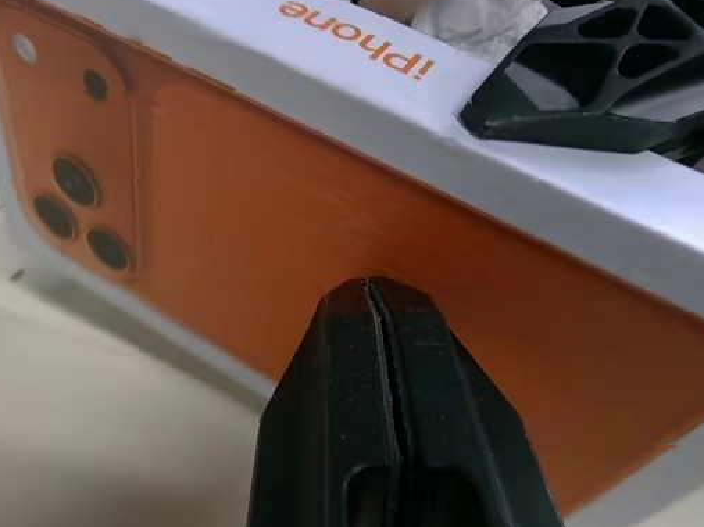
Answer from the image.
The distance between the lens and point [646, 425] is 0.10 metres.
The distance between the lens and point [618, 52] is 0.09 metres.
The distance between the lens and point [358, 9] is 0.11 metres.
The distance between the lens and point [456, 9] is 1.08 metres.
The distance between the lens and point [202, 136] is 0.11 metres.
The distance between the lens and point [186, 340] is 0.16 metres.
